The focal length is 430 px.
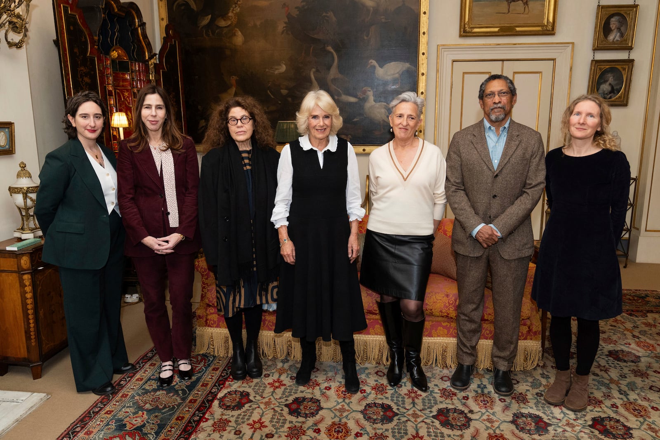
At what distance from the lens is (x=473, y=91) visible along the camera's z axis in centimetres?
566

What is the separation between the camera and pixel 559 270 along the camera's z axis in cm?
240

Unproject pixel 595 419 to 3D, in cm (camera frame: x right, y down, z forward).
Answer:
(147, 111, 241)

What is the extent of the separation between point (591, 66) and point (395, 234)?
4.59 metres

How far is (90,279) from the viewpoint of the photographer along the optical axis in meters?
2.63

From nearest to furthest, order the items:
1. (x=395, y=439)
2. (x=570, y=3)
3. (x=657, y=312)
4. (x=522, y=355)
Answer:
1. (x=395, y=439)
2. (x=522, y=355)
3. (x=657, y=312)
4. (x=570, y=3)

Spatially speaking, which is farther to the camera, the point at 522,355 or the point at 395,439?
the point at 522,355

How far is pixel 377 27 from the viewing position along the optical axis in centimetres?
552

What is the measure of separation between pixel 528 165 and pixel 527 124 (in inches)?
148

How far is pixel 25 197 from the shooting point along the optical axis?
2.96 meters

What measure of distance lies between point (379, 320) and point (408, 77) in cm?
371

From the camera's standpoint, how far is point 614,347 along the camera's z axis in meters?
3.29

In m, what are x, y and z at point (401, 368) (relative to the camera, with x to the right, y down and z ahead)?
(0.46, 0.94, 2.77)

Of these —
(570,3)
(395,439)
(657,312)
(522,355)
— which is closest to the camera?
(395,439)

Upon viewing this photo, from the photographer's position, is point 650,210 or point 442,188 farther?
point 650,210

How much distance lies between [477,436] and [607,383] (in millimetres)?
1128

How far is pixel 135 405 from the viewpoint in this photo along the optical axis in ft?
8.41

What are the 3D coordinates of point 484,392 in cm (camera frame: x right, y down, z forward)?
(95, 106, 267)

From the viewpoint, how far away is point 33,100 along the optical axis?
3619 mm

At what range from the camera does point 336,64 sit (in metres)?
5.65

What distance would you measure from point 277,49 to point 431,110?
2177 mm

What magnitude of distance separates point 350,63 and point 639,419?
4721 mm

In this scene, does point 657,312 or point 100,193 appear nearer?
point 100,193
